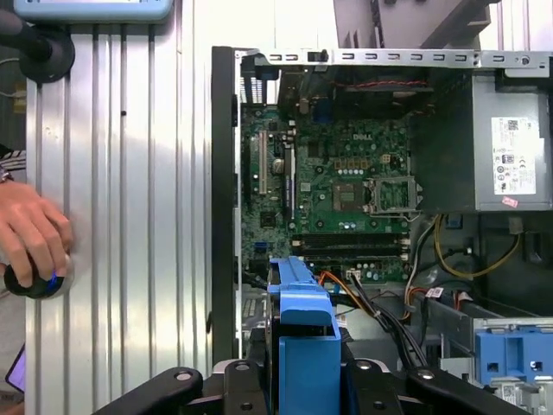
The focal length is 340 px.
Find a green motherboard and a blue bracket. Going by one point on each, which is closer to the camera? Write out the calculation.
Green motherboard: at (327, 186), depth ≈ 47.5 cm
Blue bracket: at (308, 358), depth ≈ 11.3 cm
Depths: 11.3 < 47.5
Answer: blue bracket
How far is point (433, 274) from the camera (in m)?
0.48
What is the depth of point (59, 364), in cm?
47.3
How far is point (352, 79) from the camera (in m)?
0.34
